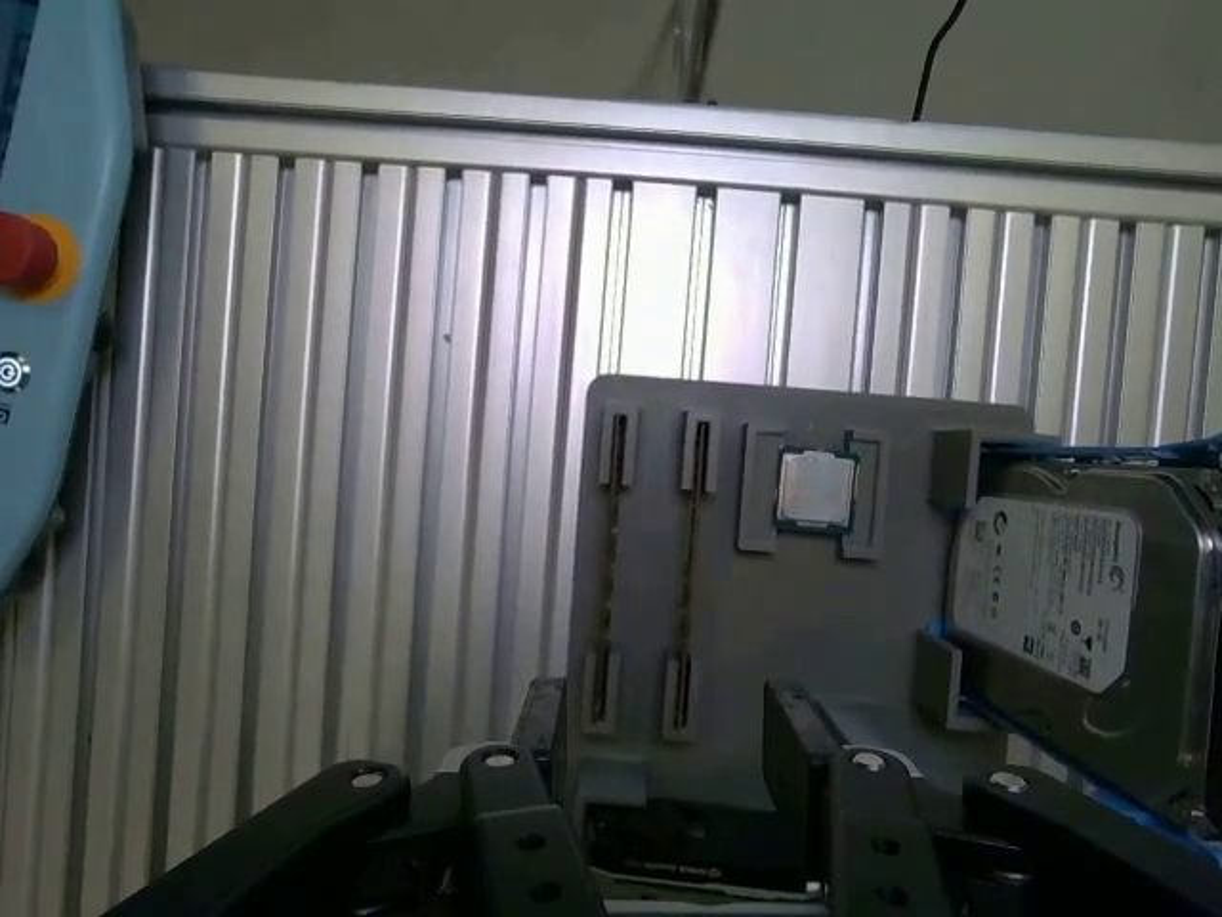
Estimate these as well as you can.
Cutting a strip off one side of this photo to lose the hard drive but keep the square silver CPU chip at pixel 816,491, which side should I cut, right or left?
Right.
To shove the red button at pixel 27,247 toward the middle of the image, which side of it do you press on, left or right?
Left.
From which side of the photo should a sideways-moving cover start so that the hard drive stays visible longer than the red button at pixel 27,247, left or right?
Left.
